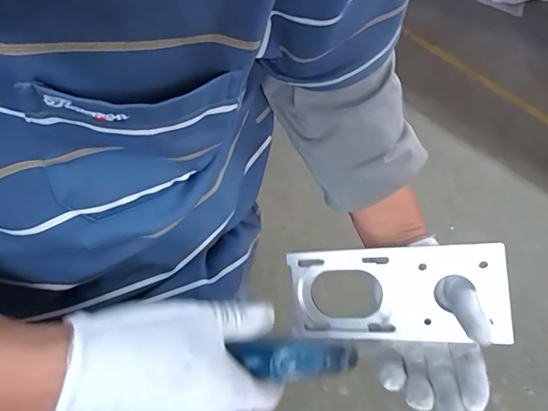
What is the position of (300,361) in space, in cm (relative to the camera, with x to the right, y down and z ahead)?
(1.6, 9.5, 25.9)

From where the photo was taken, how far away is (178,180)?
280 millimetres

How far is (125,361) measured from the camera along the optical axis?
0.214 metres

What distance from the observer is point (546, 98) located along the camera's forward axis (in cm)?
144.3

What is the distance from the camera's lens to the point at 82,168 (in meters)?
0.238

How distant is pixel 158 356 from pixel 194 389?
27 millimetres

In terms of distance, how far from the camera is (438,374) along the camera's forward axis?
36.3 centimetres

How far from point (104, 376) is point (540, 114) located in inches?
60.37

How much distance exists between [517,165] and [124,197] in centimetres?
128.2

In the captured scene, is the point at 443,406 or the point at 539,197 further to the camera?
the point at 539,197

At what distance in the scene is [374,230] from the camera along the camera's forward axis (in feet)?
1.376

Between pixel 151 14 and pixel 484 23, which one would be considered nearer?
pixel 151 14

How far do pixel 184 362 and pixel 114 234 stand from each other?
0.092 metres

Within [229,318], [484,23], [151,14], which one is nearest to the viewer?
[151,14]

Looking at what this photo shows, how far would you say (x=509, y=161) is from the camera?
1.252 metres

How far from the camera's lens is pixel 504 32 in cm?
157.1

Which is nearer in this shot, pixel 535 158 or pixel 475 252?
pixel 475 252

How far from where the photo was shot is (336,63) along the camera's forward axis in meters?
0.312

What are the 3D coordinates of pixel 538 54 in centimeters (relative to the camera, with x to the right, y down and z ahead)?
(95.6, -54.8, 152.6)

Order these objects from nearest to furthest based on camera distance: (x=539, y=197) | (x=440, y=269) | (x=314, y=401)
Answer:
(x=440, y=269), (x=314, y=401), (x=539, y=197)

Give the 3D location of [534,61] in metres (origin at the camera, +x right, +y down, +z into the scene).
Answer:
(0.935, -0.518, 1.513)

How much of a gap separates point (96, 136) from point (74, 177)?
31mm

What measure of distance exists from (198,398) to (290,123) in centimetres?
22.7
